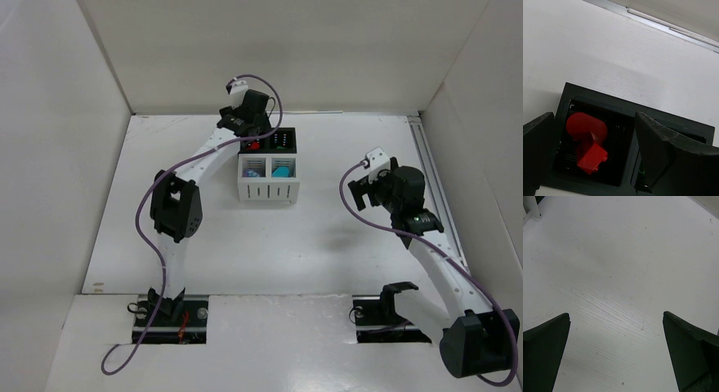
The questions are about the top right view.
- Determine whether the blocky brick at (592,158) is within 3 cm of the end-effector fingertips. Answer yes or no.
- No
